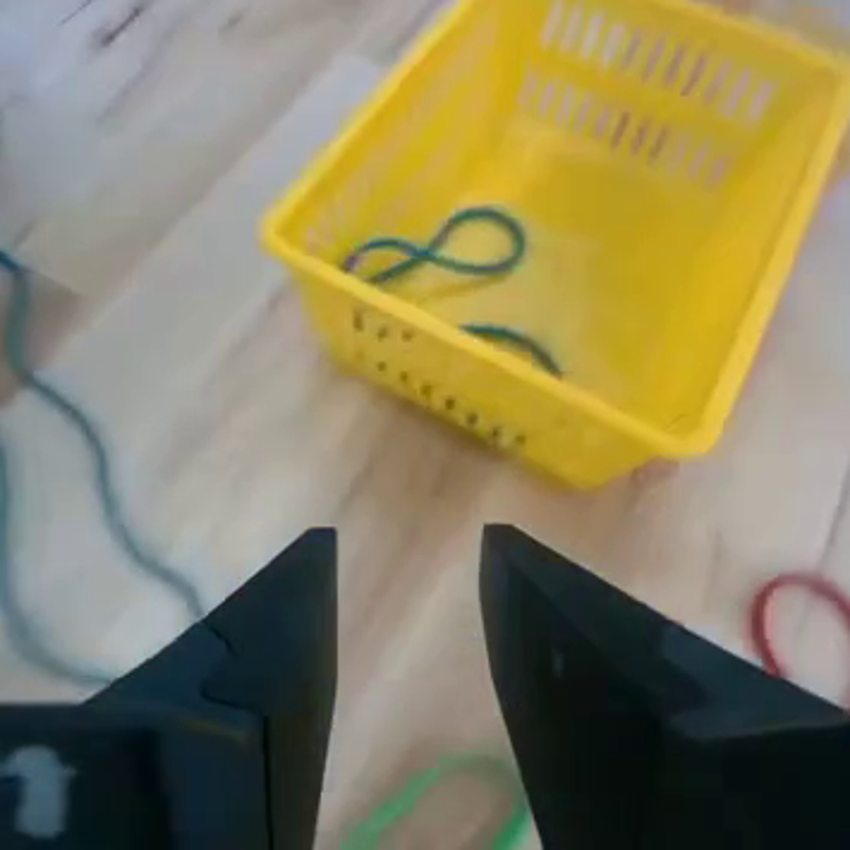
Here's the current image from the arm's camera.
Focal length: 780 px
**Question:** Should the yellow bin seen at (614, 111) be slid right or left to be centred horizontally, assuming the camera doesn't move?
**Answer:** left

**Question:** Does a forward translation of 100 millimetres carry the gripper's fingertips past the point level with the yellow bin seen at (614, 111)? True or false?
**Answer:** false

